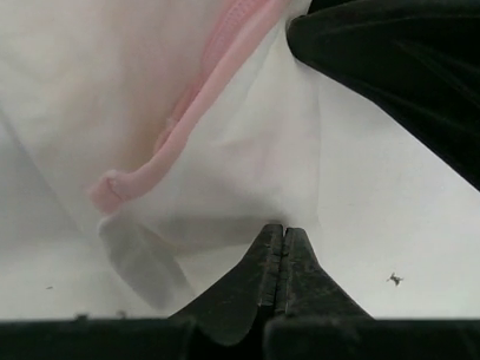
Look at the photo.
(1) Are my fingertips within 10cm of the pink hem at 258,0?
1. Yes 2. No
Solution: 1
